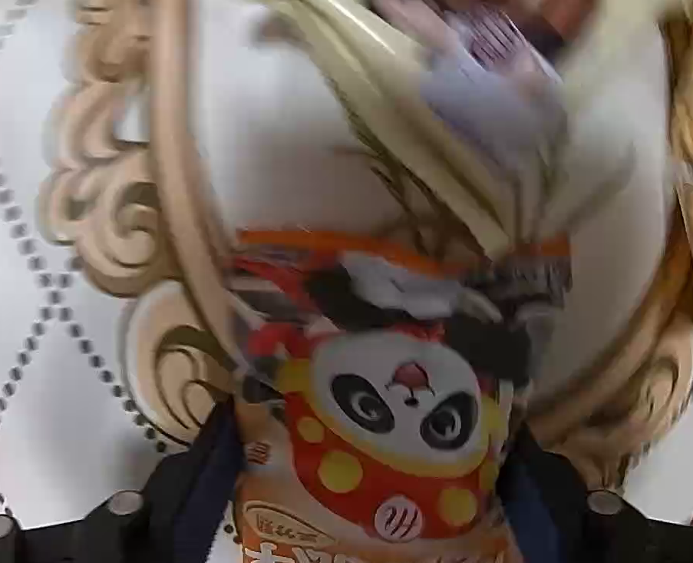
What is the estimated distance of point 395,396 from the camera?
8.1cm

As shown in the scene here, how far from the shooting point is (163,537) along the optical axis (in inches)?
2.57

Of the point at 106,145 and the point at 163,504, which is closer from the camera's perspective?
the point at 163,504

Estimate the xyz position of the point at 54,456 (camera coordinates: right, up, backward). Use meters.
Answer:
(-0.080, -0.047, -0.104)

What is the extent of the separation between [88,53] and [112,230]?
0.159 feet

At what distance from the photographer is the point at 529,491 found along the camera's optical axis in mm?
78

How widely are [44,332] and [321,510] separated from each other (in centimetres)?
8.2

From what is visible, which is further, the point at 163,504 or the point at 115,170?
the point at 115,170

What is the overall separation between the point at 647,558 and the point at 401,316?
5.7cm

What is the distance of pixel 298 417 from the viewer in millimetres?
84

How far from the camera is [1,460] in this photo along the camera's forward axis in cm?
10.2

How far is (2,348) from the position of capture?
0.10 metres

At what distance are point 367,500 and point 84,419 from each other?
0.246 ft

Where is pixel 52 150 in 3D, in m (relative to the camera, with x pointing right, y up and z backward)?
(-0.076, 0.034, -0.101)

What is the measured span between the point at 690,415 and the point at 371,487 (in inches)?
4.69

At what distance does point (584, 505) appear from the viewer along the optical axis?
68mm

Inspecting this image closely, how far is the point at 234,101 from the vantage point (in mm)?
104

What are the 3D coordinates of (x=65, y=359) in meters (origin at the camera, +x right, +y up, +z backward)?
(-0.072, -0.019, -0.104)

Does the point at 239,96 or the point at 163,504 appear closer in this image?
the point at 163,504

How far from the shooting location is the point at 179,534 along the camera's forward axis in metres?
0.07

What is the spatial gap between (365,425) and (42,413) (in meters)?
0.09
